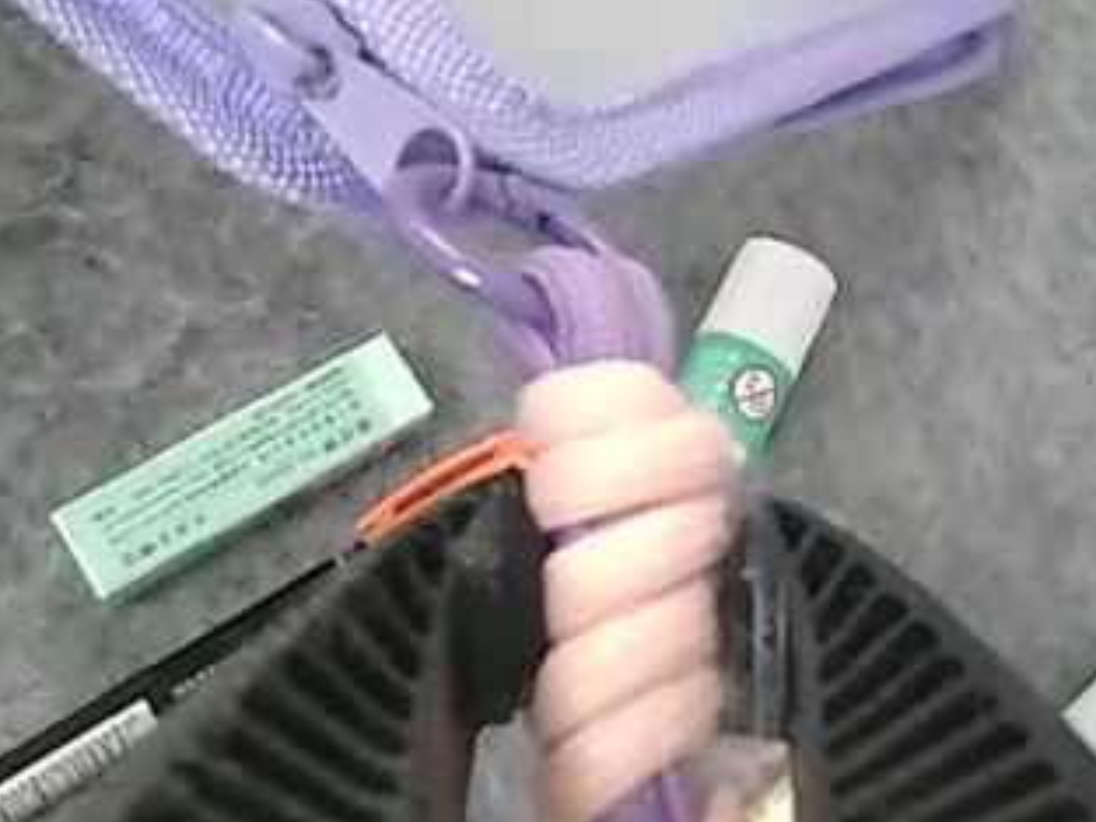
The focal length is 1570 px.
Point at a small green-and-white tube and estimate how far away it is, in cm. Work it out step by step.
Location: (747, 344)
Edge pixels: (702, 318), (803, 367)
Apparent span = √((803 - 702)² + (367 - 318)²) = 112 px
Physical span ≈ 2.1 cm
Depth = focal length × physical span / apparent span = 1570 × 2.1 / 112 = 29.4 cm
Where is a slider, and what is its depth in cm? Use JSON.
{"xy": [320, 68], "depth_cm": 15.5}
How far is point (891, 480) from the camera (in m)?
0.306
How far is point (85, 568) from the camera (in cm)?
24.1
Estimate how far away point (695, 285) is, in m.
0.304
